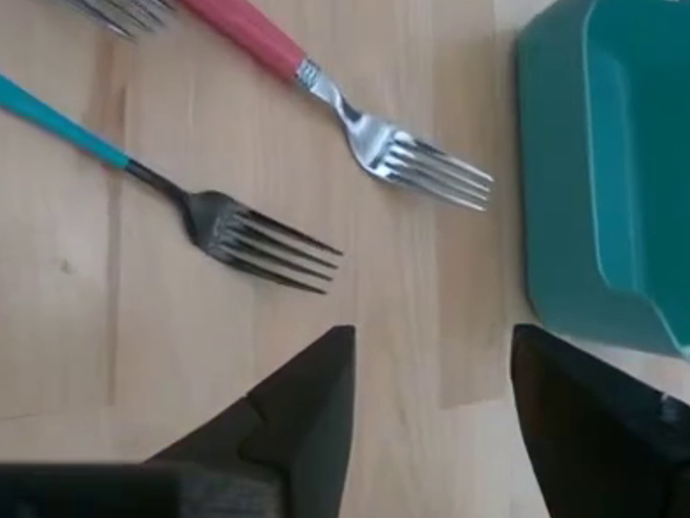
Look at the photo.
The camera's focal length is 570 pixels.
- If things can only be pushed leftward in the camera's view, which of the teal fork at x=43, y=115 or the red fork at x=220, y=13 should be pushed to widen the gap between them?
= the teal fork
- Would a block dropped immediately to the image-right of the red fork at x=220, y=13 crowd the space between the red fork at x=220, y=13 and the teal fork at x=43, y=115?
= no
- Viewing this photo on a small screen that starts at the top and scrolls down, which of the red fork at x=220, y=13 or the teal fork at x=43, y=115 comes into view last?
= the teal fork
